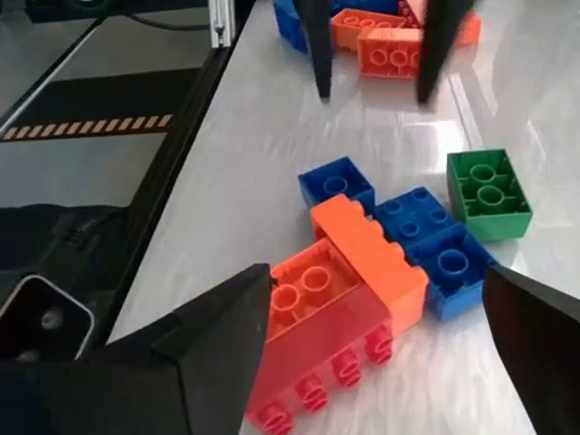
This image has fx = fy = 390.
- If the orange block at (395, 279) tows the green block at (489, 204) behind it, which way is the pair heading in the image, left or right?
= left
- Tap the green block at (489, 204) on its left side, camera view. Does the green block at (489, 204) end up farther or closer, relative to the blue block at (336, 179)?
= farther
